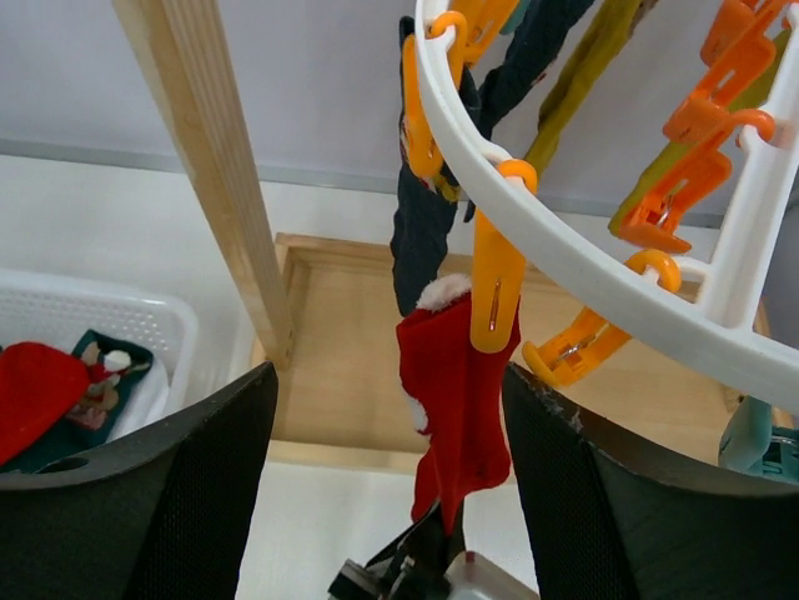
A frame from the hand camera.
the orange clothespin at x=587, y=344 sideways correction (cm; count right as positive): +5.7
